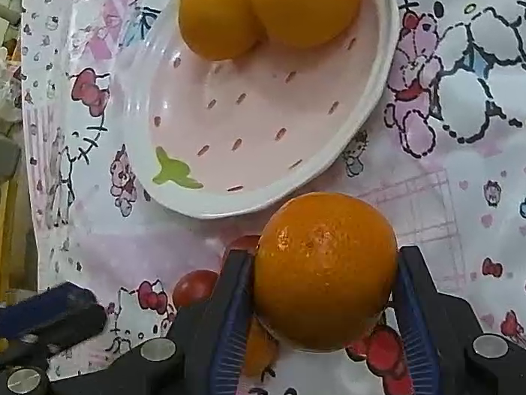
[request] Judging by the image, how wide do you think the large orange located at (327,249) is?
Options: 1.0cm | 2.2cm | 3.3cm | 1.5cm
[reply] 3.3cm
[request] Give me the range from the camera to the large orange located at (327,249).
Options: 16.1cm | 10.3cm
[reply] 10.3cm
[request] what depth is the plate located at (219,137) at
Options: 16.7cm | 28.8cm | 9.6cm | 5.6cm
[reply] 28.8cm
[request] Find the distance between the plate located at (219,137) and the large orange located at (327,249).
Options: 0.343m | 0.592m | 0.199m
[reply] 0.199m
